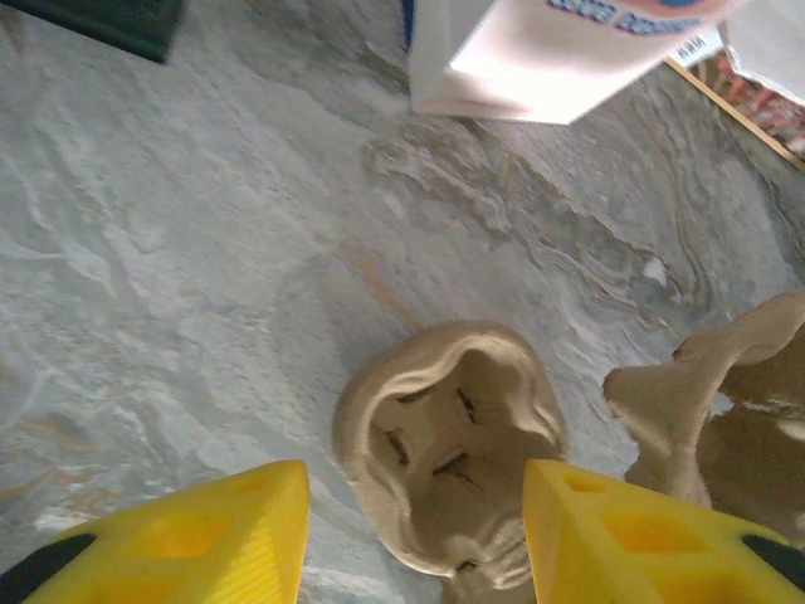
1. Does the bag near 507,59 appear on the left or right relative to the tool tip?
right
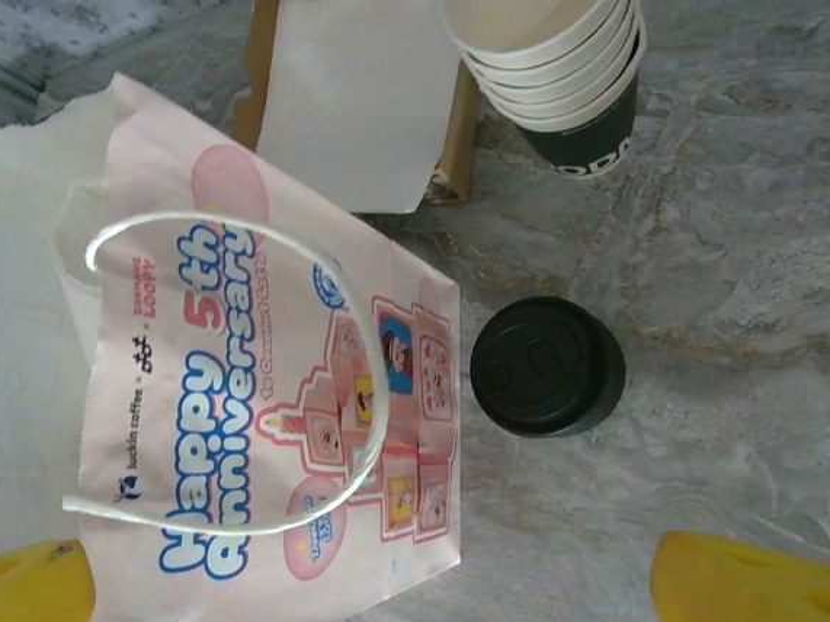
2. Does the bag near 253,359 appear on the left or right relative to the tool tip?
left
